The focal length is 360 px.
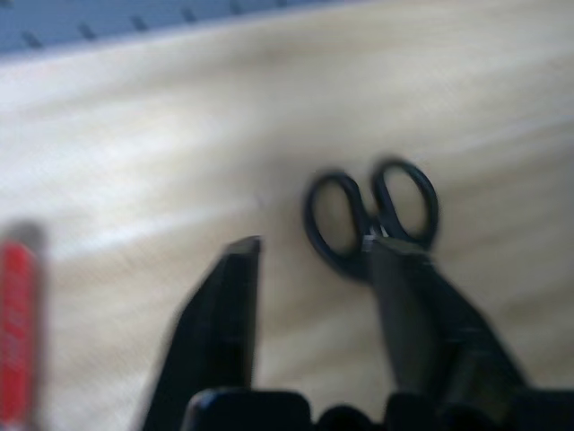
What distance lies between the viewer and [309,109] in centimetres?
18.5

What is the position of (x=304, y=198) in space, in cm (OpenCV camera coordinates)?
(0.9, -0.9, 17.0)

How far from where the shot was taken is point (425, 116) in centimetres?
19.1

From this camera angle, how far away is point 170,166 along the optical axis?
17.0 cm

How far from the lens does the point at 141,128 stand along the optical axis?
0.570 feet

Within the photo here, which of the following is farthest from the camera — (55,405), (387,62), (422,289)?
(387,62)

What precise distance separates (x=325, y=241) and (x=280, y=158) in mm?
48

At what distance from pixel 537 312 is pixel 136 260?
7.50 inches

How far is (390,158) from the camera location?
183 millimetres

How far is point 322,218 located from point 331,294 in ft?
0.12

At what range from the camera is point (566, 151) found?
195 millimetres

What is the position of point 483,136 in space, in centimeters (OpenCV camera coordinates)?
(10.8, -4.5, 19.2)

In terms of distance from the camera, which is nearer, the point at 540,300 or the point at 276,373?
the point at 276,373

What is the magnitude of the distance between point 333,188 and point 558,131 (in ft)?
0.45

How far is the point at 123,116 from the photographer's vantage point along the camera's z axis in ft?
0.57

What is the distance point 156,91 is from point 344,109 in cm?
9.8

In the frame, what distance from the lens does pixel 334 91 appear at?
0.19 metres

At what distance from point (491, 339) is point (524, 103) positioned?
0.18m

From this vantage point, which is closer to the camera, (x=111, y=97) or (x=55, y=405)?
(x=55, y=405)

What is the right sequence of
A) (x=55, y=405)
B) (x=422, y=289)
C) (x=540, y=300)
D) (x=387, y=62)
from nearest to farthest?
(x=422, y=289), (x=55, y=405), (x=540, y=300), (x=387, y=62)

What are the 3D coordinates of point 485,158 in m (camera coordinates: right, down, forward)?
(0.107, -0.032, 0.188)

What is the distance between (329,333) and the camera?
6.16 inches
